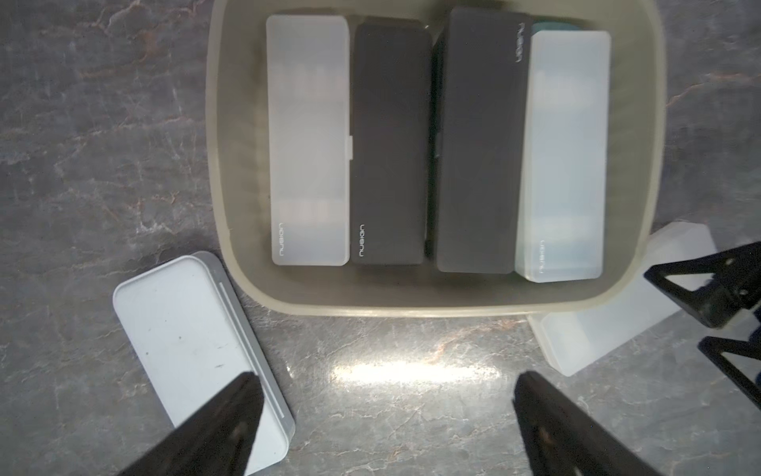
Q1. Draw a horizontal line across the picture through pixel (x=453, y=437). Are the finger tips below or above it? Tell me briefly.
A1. The finger tips appear above pixel (x=453, y=437) in the picture.

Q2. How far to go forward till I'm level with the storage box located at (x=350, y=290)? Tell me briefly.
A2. Around 12.4 cm forward.

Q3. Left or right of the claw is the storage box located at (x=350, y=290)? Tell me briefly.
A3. Confirmed: left.

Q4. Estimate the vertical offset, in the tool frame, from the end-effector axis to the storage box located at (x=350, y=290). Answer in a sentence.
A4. Move the gripper 5.6 cm down.

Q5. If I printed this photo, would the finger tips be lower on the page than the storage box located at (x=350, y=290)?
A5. Yes.

